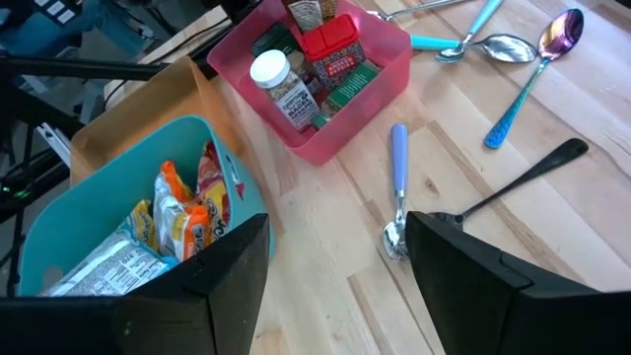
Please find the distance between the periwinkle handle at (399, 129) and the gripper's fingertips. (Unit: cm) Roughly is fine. 29 cm
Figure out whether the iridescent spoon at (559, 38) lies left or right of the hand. right
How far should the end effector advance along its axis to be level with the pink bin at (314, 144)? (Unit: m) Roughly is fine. 0.25 m
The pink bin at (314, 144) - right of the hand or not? no
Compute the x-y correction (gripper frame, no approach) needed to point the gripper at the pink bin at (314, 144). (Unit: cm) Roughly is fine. 1 cm left, 4 cm down
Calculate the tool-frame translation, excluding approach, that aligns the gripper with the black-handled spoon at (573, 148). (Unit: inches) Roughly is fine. 9 in right, 1 in down
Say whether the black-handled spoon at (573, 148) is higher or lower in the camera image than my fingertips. higher
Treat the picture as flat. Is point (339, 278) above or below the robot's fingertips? below
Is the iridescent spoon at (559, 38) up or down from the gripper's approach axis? up
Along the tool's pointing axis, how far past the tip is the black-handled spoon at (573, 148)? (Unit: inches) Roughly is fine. 8 in
